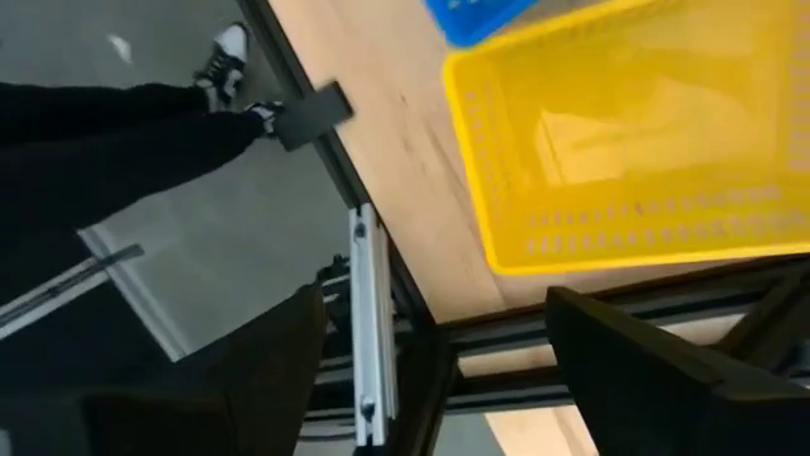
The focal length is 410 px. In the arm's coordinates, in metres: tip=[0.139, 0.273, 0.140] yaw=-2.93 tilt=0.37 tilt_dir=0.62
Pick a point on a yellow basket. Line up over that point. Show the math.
Yellow basket: pixel (630, 107)
Where the gripper would land: (511, 143)
Error right in the picture ≈ 0.057 m
Error up in the picture ≈ 0.024 m
Picture right, in the arm's axes = (cos(yaw), sin(yaw)) = (cos(-2.93), sin(-2.93)) = (-0.978, -0.210)
Picture up, in the arm's axes = (-sin(yaw), cos(yaw)) = (0.210, -0.978)
Move = error right × picture right + error up × picture up = 0.057 × (-0.978, -0.210) + 0.024 × (0.210, -0.978) = (-0.051, -0.035) m
Target = tip + move = (0.139, 0.273) + (-0.051, -0.035) = (0.088, 0.238) m
Distance to move = √((-0.051)² + (-0.035)²) = 0.062 m
Already lined up (within 0.02 m)? 0.062 ≥ 0.02, so no
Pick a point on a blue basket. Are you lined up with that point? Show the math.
Blue basket: pixel (468, 18)
Where the gripper would land: (511, 143)
Error right in the picture ≈ -0.021 m
Error up in the picture ≈ 0.065 m
Picture right, in the arm's axes = (cos(yaw), sin(yaw)) = (cos(-2.93), sin(-2.93)) = (-0.978, -0.210)
Picture up, in the arm's axes = (-sin(yaw), cos(yaw)) = (0.210, -0.978)
Move = error right × picture right + error up × picture up = -0.021 × (-0.978, -0.210) + 0.065 × (0.210, -0.978) = (0.034, -0.059) m
Target = tip + move = (0.139, 0.273) + (0.034, -0.059) = (0.173, 0.214) m
Distance to move = √(0.034² + (-0.059)²) = 0.068 m
Lined up (within 0.02 m)? 0.068 ≥ 0.02, so no
